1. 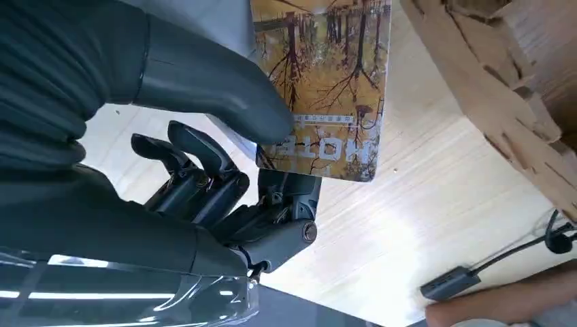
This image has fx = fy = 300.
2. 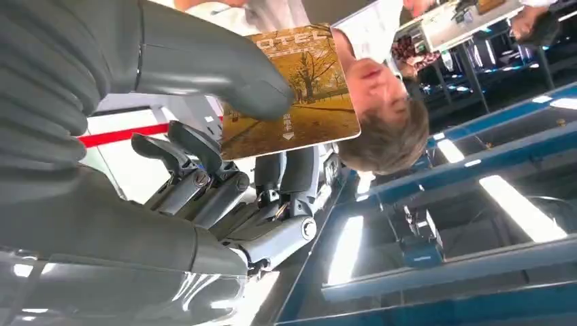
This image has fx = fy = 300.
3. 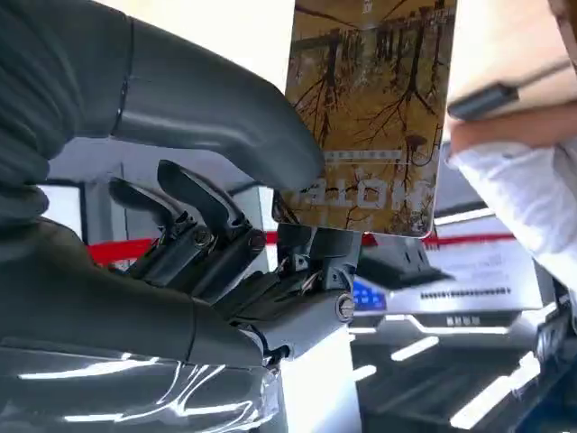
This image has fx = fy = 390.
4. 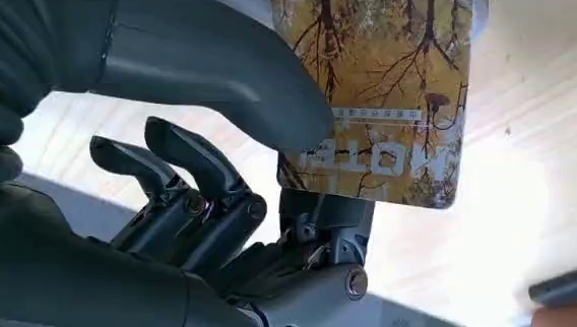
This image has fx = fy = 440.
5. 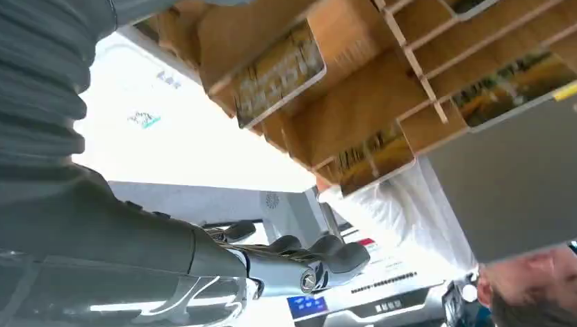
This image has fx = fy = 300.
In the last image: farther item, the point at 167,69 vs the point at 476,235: point at 476,235
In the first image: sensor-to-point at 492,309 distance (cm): 46.4
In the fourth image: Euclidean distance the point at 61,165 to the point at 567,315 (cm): 52.5
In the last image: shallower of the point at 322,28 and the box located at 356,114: point at 322,28
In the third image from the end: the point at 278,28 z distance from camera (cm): 28.2
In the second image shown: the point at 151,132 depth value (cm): 141.9
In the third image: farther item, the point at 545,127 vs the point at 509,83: point at 545,127
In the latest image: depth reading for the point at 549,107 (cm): 33.7
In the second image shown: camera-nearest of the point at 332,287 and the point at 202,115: point at 202,115
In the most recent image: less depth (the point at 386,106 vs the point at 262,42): point at 262,42
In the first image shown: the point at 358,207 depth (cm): 27.4
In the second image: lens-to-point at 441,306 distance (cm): 221.5
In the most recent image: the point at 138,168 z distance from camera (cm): 37.3
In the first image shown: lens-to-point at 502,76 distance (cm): 10.3
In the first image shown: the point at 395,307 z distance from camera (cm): 49.6
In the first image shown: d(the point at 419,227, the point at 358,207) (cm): 9.7
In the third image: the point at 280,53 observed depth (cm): 31.8
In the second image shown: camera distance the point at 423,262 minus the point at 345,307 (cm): -57.4
